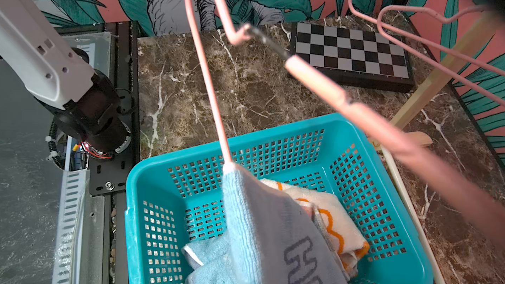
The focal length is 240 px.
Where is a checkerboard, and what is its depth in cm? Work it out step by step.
Position in the image: (353, 55)
Edges: (291, 48), (409, 65)
Size in pixels = √((409 - 291)² + (65 - 48)²) = 119 px
Physical size ≈ 27.0 cm
Depth = focal length · physical size / size in pixels = 240 · 27.0 / 119 = 54.5 cm
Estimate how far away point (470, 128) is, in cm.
51.0
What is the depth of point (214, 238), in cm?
36.1
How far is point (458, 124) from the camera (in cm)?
51.3
